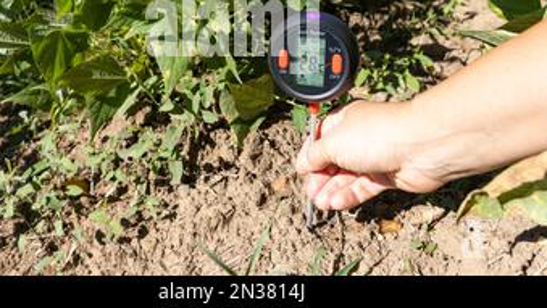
3 centimeters: is the black meter housing wider than that? Return JSON. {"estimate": true}
How far from the metal probe located at 310,144 is the black meter housing located at 313,57? In centimeters, please. Return JSON. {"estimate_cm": 6.7}
